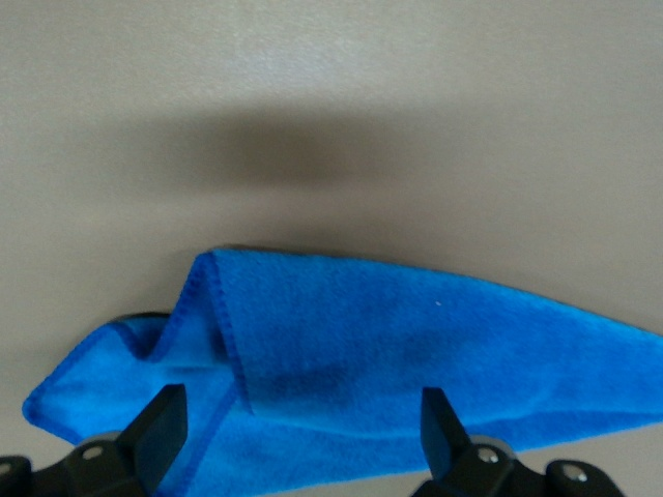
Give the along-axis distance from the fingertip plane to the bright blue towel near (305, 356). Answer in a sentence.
The bright blue towel is 1.2 centimetres ahead.
